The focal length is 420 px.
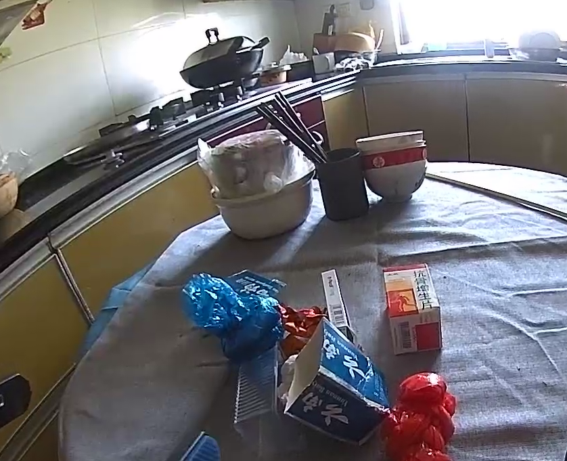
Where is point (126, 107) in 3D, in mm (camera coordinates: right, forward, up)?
(-581, 1396, 454)

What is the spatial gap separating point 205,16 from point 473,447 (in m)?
1.885

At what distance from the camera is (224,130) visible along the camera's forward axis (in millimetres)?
1014

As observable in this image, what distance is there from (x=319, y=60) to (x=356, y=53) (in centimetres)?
18.4

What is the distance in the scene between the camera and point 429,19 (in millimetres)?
1958

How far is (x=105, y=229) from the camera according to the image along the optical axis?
74.5 cm

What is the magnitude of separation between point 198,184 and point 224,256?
13.17 inches

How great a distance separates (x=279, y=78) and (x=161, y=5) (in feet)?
2.012

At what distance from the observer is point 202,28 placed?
1668mm

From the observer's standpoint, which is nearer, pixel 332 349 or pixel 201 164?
pixel 332 349

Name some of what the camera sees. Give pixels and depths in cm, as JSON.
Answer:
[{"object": "blue bag", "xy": [231, 313], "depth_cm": 35.9}, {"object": "open blue carton", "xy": [335, 387], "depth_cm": 27.2}, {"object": "orange-white box", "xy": [413, 309], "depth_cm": 34.8}, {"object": "crumpled red bag", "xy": [420, 434], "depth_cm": 24.1}, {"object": "round grey-clothed table", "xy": [518, 411], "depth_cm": 26.5}, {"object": "dark chopstick cup", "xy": [342, 184], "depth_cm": 65.9}]

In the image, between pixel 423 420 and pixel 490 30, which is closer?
pixel 423 420

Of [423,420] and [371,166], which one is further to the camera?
[371,166]

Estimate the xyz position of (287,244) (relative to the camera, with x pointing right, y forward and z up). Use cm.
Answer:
(0.6, 64.6, -2.2)

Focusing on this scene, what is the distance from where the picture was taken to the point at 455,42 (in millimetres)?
1924

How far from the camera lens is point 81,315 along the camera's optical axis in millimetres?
692

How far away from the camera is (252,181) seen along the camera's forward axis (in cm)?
64.6

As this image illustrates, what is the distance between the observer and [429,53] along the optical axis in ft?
6.413
